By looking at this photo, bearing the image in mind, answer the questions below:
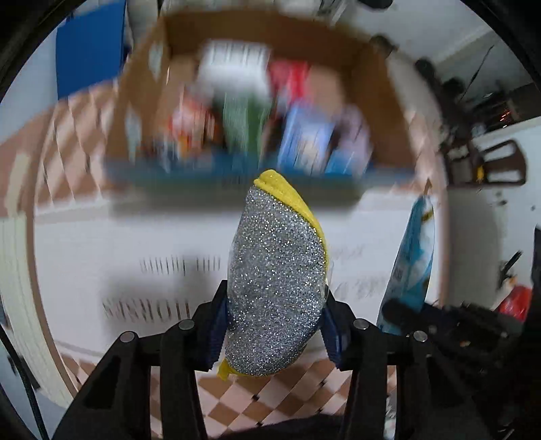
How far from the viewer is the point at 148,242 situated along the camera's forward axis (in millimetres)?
260

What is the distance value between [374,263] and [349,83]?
32.8cm

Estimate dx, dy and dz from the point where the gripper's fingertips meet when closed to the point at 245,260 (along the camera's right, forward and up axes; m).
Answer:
(-0.011, -0.036, 0.020)

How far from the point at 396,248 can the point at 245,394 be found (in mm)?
396

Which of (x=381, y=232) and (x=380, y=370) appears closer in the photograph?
(x=380, y=370)

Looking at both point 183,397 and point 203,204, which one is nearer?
point 183,397

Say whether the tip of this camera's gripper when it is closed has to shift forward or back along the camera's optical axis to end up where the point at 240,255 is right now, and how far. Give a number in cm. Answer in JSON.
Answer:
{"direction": "back", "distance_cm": 3.4}

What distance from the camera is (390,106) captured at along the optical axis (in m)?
0.21

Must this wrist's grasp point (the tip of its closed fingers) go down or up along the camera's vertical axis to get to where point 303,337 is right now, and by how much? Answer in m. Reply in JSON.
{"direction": "down", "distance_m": 0.020}

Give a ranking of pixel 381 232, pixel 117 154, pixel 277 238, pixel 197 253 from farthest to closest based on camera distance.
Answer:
1. pixel 381 232
2. pixel 197 253
3. pixel 117 154
4. pixel 277 238

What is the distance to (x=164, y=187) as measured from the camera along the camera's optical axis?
264 millimetres

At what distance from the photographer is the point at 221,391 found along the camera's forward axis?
27.5 cm

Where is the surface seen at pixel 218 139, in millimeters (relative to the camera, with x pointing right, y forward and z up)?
(-66, 241, 113)

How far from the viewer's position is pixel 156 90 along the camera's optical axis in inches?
8.95

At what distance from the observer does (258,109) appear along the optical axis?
0.786ft

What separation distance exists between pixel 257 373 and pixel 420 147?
54.7 centimetres

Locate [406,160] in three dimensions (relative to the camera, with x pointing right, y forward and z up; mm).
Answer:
(170, 210, 86)

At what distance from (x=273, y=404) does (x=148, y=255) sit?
13.87 inches

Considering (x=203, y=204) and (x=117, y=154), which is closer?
(x=117, y=154)

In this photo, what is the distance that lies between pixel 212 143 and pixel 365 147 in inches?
8.49

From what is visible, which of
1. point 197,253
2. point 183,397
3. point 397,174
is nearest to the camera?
point 183,397

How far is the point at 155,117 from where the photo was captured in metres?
0.24

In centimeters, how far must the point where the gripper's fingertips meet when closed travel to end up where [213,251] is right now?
16.9

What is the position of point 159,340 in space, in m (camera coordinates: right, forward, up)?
(-0.047, 0.069, -0.047)

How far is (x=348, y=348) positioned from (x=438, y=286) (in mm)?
529

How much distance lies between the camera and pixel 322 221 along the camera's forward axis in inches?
12.43

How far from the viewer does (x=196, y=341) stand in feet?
0.23
